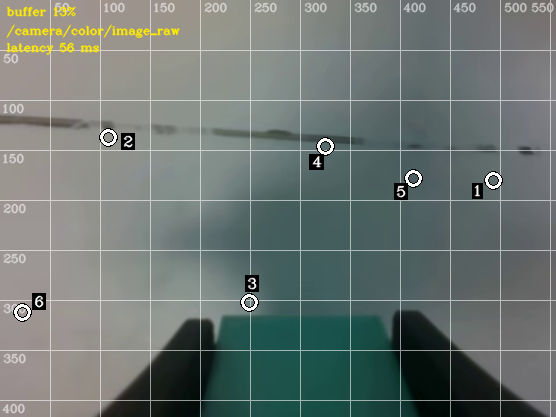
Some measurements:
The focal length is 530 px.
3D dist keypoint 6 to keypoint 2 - 0.064 metres.
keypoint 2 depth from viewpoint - 0.167 metres.
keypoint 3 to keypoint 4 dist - 0.056 metres.
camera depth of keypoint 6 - 0.175 metres.
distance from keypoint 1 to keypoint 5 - 0.024 metres.
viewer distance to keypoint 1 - 0.164 metres.
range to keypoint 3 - 0.172 metres.
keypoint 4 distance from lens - 0.164 metres.
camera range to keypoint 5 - 0.165 metres.
